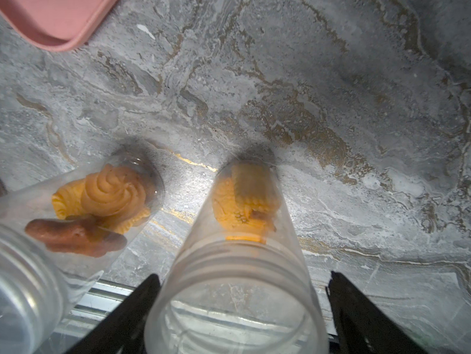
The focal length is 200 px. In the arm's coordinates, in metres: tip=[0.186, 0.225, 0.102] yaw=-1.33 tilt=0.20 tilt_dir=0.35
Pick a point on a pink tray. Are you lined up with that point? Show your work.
Pink tray: pixel (56, 25)
Spot straight below the gripper: (250, 202)
Error right in the image ≈ -0.149 m
Error up in the image ≈ 0.133 m
Image right, in the arm's axes = (cos(yaw), sin(yaw)) = (cos(-1.33), sin(-1.33)) = (0.238, -0.971)
Image up, in the arm's axes = (-sin(yaw), cos(yaw)) = (0.971, 0.238)
Move = error right * image right + error up * image up = -0.149 * (0.238, -0.971) + 0.133 * (0.971, 0.238) = (0.094, 0.176) m
Goal = tip + move = (0.186, 0.225) + (0.094, 0.176) = (0.280, 0.401) m
Length of the move = sqrt(0.094^2 + 0.176^2) = 0.200 m
Lined up (within 0.02 m)? 0.200 >= 0.02, so no
